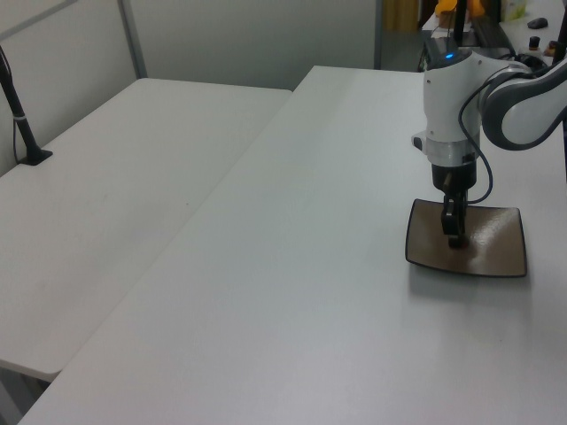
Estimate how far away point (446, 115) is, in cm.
86.8
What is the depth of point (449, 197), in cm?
95.4
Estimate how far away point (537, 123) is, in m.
0.766
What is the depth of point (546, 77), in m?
0.761
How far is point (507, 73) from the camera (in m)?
0.830
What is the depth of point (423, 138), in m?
0.949
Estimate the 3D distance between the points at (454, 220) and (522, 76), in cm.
26.1
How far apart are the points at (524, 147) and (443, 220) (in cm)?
20.2
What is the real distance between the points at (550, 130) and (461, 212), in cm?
23.6
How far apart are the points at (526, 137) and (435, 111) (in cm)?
15.3
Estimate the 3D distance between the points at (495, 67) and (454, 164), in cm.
16.5
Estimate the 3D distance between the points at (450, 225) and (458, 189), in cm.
6.6
